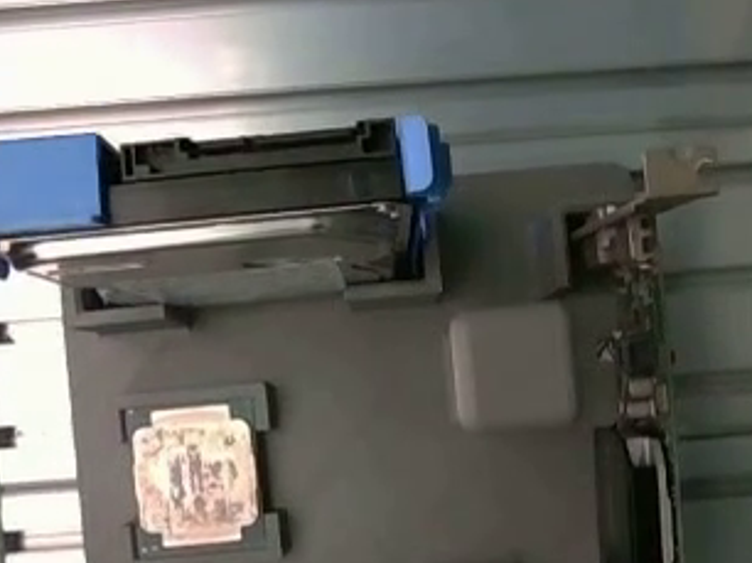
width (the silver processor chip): 43 mm
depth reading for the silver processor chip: 346 mm
